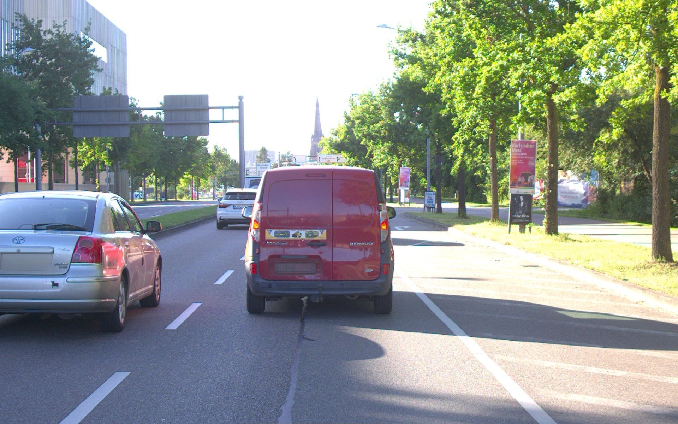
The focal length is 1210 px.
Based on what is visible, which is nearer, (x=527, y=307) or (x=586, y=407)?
(x=586, y=407)

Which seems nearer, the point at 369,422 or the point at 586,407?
the point at 369,422

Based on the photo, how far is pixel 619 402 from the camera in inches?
347

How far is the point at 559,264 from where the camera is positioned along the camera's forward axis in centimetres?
2335

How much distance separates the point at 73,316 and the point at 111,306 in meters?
0.49

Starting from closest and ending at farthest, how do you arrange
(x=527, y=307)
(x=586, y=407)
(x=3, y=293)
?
1. (x=586, y=407)
2. (x=3, y=293)
3. (x=527, y=307)

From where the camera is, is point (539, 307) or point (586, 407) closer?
point (586, 407)

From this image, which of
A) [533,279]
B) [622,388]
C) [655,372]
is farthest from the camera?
[533,279]

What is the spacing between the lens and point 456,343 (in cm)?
1196

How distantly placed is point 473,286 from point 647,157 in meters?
31.2

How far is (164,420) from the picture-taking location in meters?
7.94

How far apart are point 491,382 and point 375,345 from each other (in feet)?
7.49

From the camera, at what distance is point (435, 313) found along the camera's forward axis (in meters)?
14.8

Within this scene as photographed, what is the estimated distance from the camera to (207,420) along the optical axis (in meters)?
7.93

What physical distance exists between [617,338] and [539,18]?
17.5 m

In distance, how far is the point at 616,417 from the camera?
26.7 ft

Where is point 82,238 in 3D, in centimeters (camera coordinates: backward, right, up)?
(-1133, -238, -29)

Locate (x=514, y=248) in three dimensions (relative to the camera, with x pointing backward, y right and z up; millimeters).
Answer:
(-29249, 4296, -980)

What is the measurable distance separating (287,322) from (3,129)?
5805cm

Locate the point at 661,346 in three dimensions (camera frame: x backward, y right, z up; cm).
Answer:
(-1190, 320, -136)

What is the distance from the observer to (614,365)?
1067 cm

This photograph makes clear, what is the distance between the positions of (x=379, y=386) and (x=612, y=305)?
24.7ft

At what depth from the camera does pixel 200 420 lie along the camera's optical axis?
789 cm
